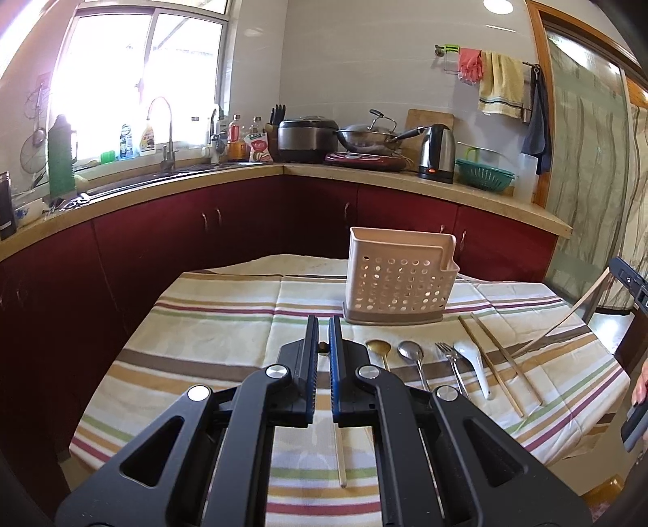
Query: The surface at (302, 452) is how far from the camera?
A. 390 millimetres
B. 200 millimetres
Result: B. 200 millimetres
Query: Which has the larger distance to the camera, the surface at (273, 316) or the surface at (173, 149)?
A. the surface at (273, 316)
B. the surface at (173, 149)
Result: B. the surface at (173, 149)
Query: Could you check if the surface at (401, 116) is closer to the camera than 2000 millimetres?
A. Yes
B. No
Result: A. Yes
